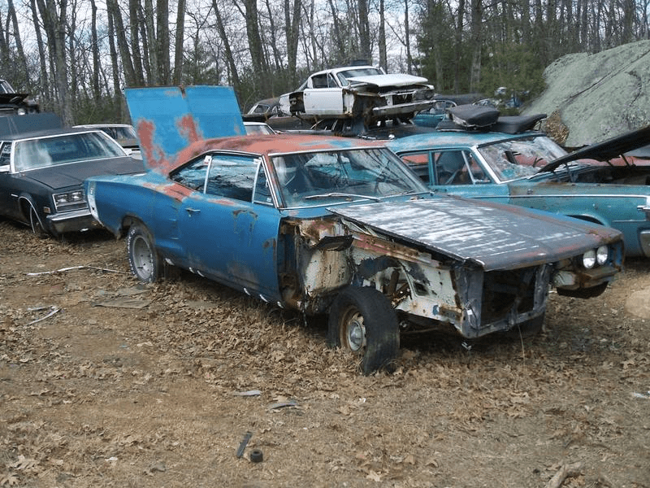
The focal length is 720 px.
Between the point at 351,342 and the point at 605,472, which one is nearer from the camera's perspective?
the point at 605,472

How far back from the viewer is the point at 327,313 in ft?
19.0

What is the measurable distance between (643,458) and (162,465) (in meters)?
2.50

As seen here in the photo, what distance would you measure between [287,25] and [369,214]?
31.0 m

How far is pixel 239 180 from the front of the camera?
625 centimetres

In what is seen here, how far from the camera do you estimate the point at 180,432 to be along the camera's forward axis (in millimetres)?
4145

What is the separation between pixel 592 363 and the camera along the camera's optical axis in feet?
16.7

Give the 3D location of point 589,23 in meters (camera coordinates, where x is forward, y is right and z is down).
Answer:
(40.28, 14.84, -12.33)

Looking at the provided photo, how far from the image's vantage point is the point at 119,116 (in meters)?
28.7

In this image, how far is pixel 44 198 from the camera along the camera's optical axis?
386 inches

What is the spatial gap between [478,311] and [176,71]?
1747 centimetres

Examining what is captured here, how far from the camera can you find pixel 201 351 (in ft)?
18.5

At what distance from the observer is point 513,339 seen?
18.2 feet

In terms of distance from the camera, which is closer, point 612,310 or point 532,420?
point 532,420

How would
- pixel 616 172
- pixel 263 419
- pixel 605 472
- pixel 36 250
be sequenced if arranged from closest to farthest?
pixel 605 472 < pixel 263 419 < pixel 616 172 < pixel 36 250

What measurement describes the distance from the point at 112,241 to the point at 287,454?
6815mm

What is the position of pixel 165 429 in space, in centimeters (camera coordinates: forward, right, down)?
(418, -93, 108)

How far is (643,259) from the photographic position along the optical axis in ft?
24.3

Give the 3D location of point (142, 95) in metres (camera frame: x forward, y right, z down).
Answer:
(8.48, -2.15, -1.75)

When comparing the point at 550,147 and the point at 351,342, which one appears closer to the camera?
the point at 351,342

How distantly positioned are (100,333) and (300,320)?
1.71 meters

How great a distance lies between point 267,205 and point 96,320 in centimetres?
205

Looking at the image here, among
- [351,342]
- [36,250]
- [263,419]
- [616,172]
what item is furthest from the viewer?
[36,250]
